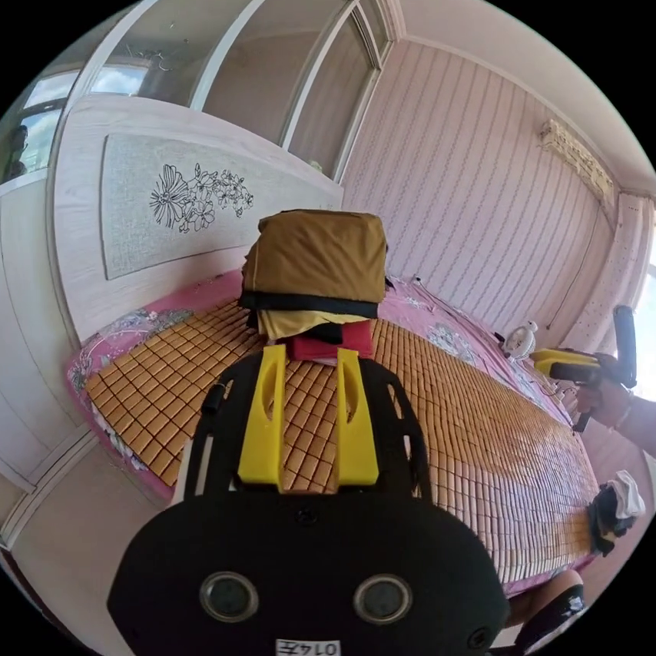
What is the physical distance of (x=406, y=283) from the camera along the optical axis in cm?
205.7

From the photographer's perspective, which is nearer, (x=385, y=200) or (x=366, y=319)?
(x=366, y=319)

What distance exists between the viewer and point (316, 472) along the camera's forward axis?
1.142 ft

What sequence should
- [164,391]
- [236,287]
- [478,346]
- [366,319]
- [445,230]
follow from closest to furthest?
[164,391] → [366,319] → [236,287] → [478,346] → [445,230]

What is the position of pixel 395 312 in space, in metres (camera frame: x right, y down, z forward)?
(0.394, -0.095, 1.239)

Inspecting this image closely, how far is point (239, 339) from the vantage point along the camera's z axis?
0.588 meters

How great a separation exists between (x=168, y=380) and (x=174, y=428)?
4.86 inches

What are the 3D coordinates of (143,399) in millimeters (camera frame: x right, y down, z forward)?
(-379, 140, 326)

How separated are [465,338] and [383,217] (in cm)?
143.4

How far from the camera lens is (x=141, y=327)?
47.9cm

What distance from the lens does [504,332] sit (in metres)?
2.075

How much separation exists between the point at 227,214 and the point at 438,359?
1.114 m

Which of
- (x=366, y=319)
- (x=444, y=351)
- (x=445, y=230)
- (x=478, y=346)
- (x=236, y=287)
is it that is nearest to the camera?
(x=366, y=319)

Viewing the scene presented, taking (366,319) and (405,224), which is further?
(405,224)

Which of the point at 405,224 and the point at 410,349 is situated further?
the point at 405,224

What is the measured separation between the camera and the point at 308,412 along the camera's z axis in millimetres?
463

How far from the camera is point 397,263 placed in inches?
88.09

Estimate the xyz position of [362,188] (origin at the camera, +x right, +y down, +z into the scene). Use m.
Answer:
(0.382, -1.469, 2.020)

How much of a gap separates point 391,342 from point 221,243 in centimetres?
82.1

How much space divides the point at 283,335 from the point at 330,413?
208 millimetres

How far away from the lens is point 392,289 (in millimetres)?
1666

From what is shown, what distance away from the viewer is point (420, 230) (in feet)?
6.649

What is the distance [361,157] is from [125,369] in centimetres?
255.8
